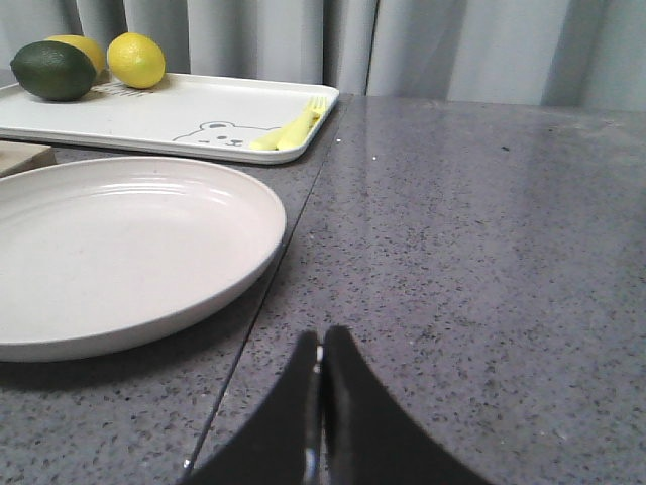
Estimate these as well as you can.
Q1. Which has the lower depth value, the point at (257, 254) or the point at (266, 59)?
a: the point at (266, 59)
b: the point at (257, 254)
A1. b

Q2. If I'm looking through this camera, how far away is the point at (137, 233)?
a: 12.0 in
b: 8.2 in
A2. a

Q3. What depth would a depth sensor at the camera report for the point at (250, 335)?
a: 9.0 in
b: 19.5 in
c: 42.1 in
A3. a

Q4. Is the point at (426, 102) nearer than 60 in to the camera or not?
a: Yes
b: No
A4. a

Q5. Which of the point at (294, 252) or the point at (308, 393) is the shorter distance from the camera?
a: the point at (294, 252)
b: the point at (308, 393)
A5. b

